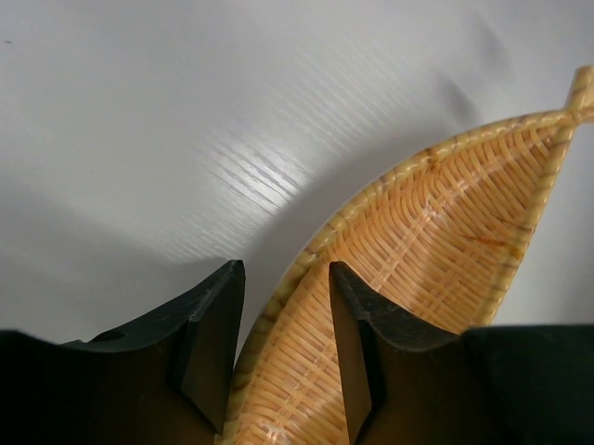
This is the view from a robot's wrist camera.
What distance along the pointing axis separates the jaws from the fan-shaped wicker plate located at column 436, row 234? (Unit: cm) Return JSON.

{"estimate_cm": 2.1}

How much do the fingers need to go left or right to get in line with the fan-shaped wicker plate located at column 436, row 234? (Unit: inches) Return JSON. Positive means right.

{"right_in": 2.7}

